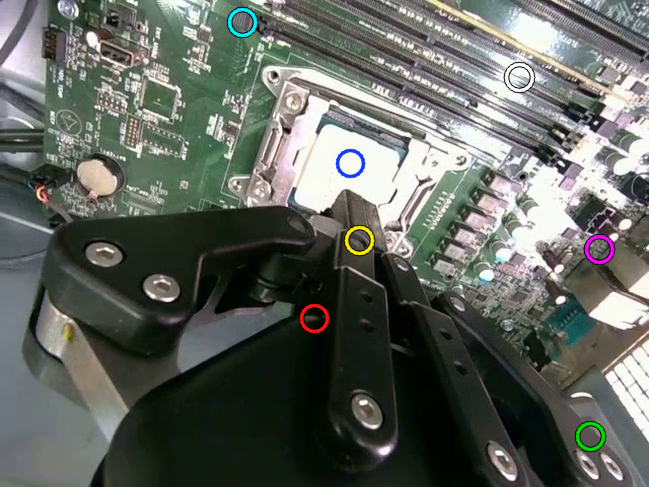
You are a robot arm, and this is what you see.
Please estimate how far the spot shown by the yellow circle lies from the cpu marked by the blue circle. 7.1cm
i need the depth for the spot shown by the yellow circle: 12.7cm
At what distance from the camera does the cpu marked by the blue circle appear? 18.8cm
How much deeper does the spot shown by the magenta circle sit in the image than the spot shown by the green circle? 12.3cm
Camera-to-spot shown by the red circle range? 9.2cm
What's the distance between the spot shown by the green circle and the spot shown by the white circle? 14.0cm
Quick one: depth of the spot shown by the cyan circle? 14.9cm
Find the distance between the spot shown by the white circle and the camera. 16.9cm
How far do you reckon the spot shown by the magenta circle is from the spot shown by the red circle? 19.4cm
